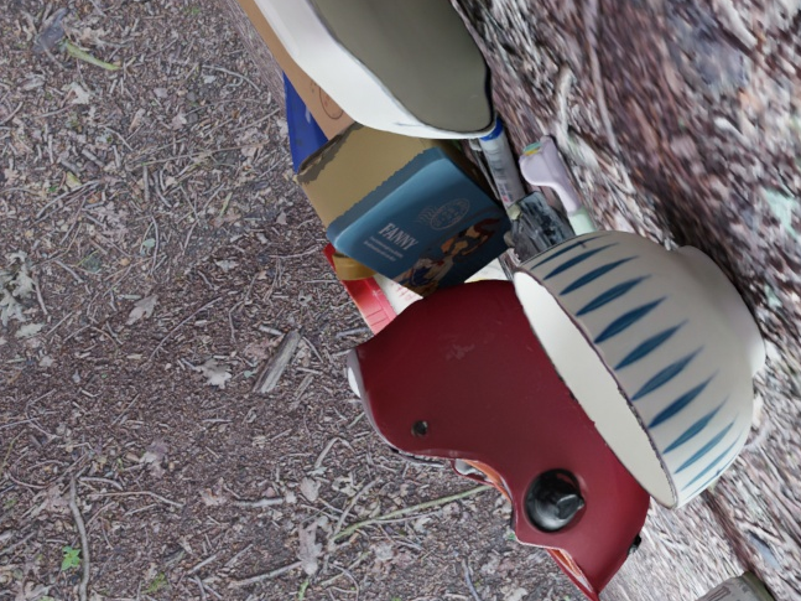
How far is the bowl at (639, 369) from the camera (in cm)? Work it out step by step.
Opposite edges: (556, 244), (718, 479)
Physical size ≈ 11.5 cm
Size in pixels = √((718 − 556)² + (479 − 244)²) = 285 px
Focal length ≈ 1140 px
Depth = focal length × physical size / size in pixels = 1140 × 11.5 / 285 = 46.0 cm
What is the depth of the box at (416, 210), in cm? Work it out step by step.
Opposite edges: (350, 128), (461, 283)
Physical size ≈ 12.0 cm
Size in pixels = √((461 − 350)² + (283 − 128)²) = 191 px
Depth = focal length × physical size / size in pixels = 1140 × 12.0 / 191 = 71.6 cm
